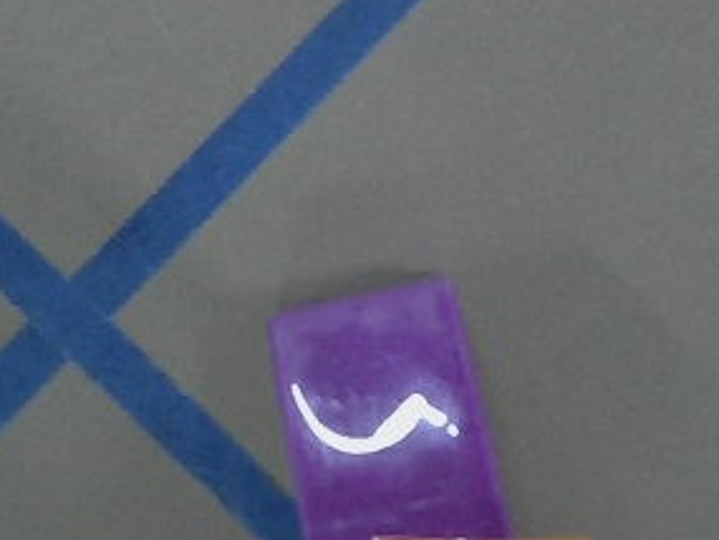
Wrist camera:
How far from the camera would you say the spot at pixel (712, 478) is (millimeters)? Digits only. 206
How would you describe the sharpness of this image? Soft and slightly blurry
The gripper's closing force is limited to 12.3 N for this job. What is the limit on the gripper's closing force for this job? The gripper's closing force is limited to 12.3 N.
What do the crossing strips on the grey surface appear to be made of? The strips appear to be made of adhesive tape.
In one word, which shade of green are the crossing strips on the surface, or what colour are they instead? Blue
